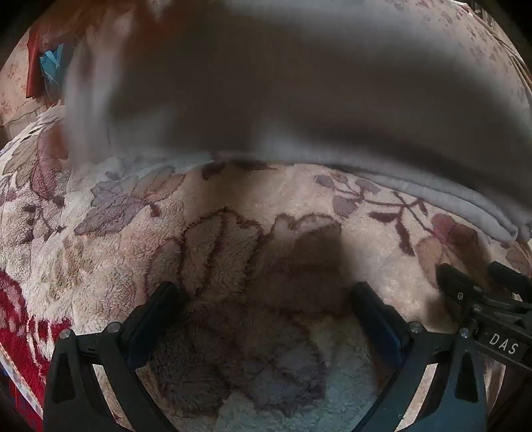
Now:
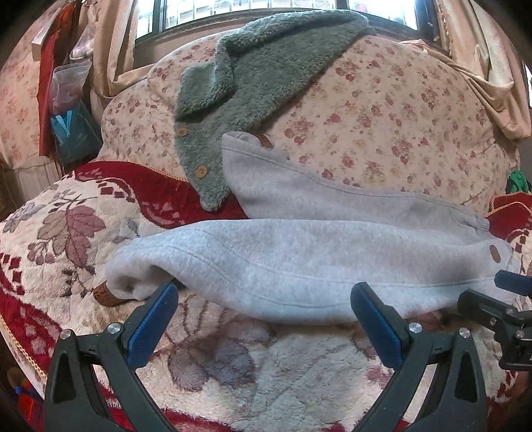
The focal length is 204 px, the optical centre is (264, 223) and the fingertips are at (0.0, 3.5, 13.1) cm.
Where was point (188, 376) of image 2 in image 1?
[188, 386]
